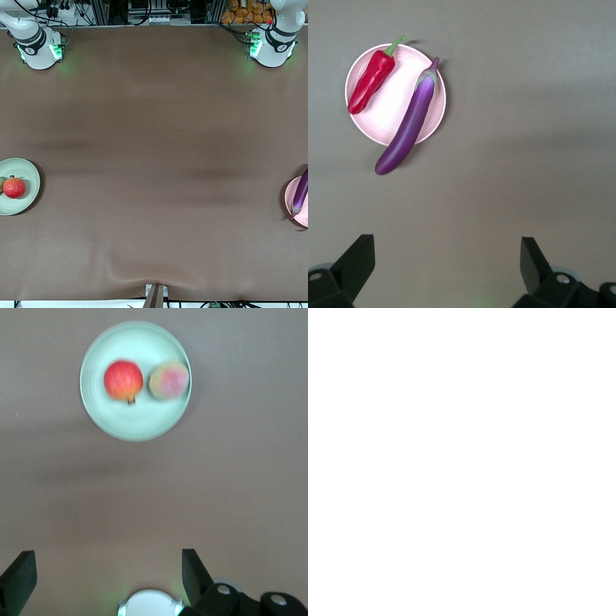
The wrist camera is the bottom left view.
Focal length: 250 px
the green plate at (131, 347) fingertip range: 0.44 meters.
